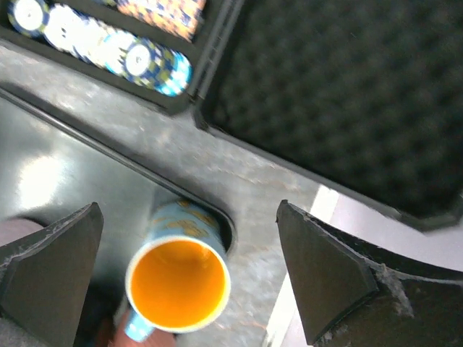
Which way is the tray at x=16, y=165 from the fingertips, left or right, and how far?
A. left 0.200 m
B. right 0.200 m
A
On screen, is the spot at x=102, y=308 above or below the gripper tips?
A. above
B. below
B
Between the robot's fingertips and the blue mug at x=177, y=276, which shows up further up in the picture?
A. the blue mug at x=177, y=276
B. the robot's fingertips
B
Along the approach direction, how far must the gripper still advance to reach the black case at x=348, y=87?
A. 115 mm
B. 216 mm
A
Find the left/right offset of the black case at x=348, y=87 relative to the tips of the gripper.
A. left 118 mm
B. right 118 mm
B
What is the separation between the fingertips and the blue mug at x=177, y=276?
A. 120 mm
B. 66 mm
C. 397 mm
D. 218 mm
D
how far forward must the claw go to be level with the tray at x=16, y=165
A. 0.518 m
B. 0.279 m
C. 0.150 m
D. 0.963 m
C
